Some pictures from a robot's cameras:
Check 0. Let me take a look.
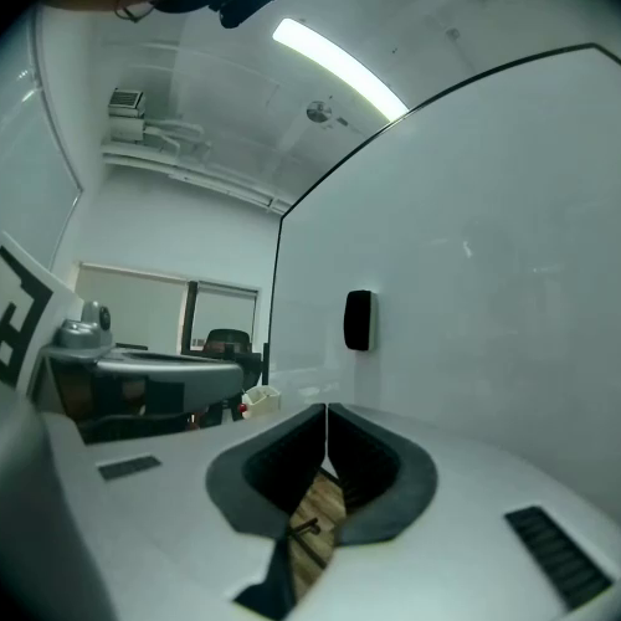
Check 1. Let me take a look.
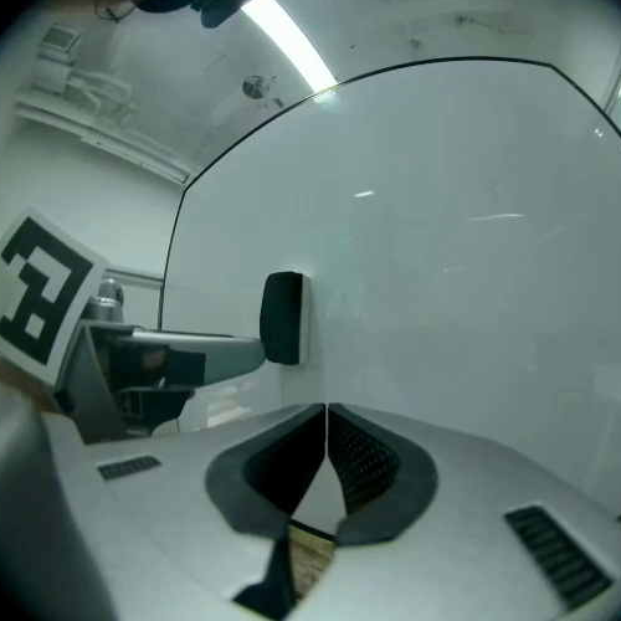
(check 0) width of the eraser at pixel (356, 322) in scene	2.6 inches.
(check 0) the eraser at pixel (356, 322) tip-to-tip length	4.4 inches.
